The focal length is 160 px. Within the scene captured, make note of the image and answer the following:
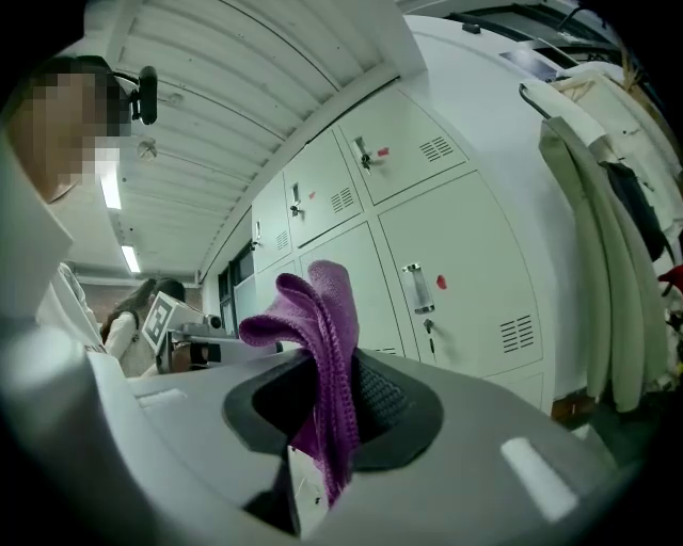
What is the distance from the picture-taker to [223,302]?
3144 millimetres

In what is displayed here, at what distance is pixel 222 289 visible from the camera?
3339 mm

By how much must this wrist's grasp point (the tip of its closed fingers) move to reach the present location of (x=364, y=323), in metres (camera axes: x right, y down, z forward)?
(0.070, 0.085, 0.294)

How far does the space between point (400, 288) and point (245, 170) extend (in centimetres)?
215.9

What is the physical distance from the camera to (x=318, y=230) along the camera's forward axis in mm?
514

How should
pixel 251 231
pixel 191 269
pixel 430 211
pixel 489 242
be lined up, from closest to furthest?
pixel 489 242, pixel 430 211, pixel 251 231, pixel 191 269

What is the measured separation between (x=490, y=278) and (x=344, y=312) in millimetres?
332

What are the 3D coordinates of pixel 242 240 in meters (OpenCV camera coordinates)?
(-1.653, -0.503, 2.492)

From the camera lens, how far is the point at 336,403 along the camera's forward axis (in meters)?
0.082

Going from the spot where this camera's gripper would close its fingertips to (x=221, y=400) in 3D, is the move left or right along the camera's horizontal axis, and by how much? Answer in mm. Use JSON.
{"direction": "left", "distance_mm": 35}

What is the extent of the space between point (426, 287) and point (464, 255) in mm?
106

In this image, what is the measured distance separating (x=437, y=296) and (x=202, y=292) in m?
5.107

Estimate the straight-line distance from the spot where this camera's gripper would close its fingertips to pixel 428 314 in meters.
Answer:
0.294

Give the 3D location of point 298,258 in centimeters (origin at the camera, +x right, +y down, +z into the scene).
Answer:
(-14.7, -4.0, 55.8)

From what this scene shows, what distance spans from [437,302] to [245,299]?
293.6cm

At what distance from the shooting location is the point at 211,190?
165.1 centimetres

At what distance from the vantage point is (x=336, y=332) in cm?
9.5

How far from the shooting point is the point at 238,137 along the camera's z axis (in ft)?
3.885

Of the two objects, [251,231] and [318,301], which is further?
[251,231]

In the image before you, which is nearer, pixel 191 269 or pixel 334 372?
pixel 334 372

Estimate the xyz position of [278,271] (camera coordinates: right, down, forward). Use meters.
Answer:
(-0.247, 0.006, 0.622)

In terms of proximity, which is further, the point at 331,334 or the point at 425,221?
the point at 425,221

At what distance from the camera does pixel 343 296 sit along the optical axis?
0.107m

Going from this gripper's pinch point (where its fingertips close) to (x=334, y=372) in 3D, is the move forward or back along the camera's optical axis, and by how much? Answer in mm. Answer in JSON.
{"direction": "back", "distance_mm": 20}

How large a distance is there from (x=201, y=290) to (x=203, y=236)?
2.176 m

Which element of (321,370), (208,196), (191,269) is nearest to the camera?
(321,370)

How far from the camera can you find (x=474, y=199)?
0.275 meters
